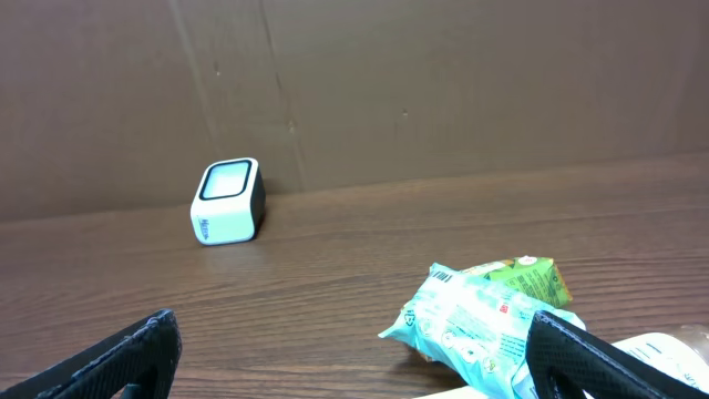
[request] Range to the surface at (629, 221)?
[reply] The distance between the lens and the surface at (629, 221) is 16.7 inches.
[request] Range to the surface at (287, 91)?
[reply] The distance between the lens and the surface at (287, 91) is 23.3 inches.
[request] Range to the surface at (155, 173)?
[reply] The distance between the lens and the surface at (155, 173) is 27.0 inches.
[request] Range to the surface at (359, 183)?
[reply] The distance between the lens and the surface at (359, 183) is 25.5 inches.
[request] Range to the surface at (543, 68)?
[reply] The distance between the lens and the surface at (543, 68) is 21.1 inches.
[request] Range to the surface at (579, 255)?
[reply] The distance between the lens and the surface at (579, 255) is 15.1 inches.
